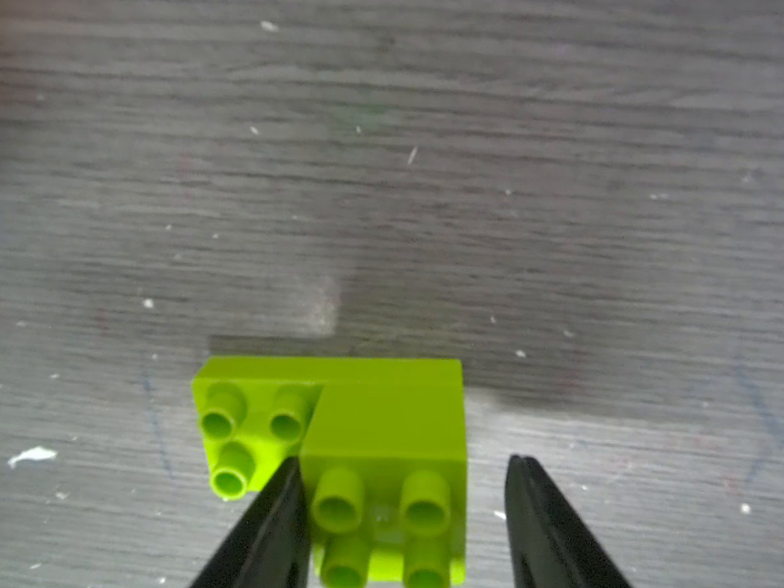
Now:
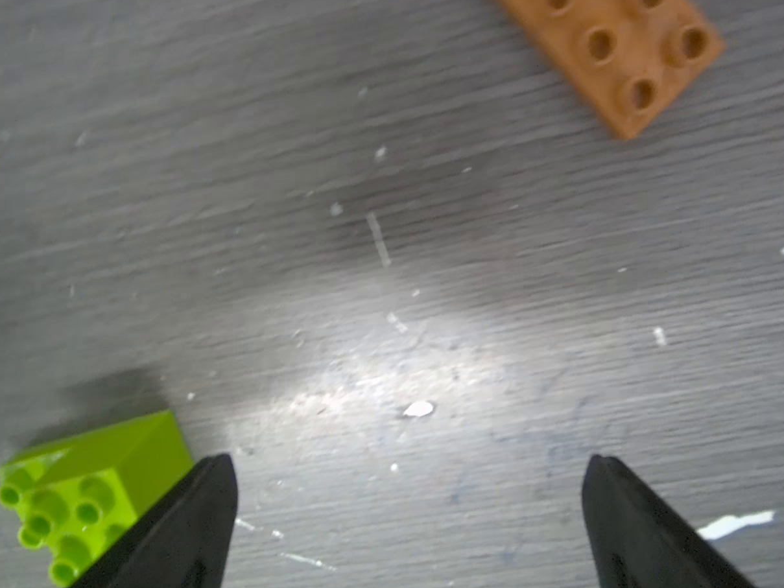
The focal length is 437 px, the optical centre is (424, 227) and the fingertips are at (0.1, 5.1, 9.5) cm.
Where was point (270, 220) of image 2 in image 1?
[781, 141]
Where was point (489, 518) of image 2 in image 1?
out of view
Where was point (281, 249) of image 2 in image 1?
[772, 192]
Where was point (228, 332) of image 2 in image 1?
[624, 285]
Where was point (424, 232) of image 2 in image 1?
out of view
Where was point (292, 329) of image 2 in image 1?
[717, 308]
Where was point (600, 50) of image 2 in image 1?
out of view
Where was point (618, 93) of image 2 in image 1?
out of view
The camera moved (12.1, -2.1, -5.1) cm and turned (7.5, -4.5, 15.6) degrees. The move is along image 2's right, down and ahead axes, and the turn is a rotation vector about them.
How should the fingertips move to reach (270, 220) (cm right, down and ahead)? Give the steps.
Match in image 1: (781, 141)
Lens distortion: small
Corrected for the turn = (781, 141) rotated by (-7.5, 4.5, -15.6) degrees = (798, 95)
Shift in x = 798 - 270 = 528 px
Pixels from centre = 798 - 424 = 374 px
Depth = (focal length * move right - pixels from centre * move ahead) / shift = (437 * 12.1 - 374 * (-5.1)) / 528 = (5287.7 - (-1907.4)) / 528 = 7195.1 / 528 = 13.6 cm
Right of the camera = (x - centre x) * depth / focal length = (270 - 424) * 13.6 / 437 = -4.8 cm
Down from the camera = (y - centre y) * depth / focal length = (220 - 227) * 13.6 / 437 = -0.2 cm
Offset = (right, down, depth) - fingertips = (-4.8, -0.2, 13.6) - (0.1, 5.1, 9.5) = (-4.9, -5.3, 4.1) cm
Between the fingers? no
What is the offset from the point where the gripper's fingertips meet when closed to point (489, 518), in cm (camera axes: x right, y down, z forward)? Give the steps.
Match in image 1: out of view, so can't triangulate
Depth by eye: about 15.0 cm
Right of the camera: about 2.3 cm
Down from the camera: about 9.3 cm
Offset = (right, down, depth) - fingertips = (2.3, 9.3, 15.0) - (0.1, 5.1, 9.5) = (2.2, 4.2, 5.5) cm
Between the fingers? no
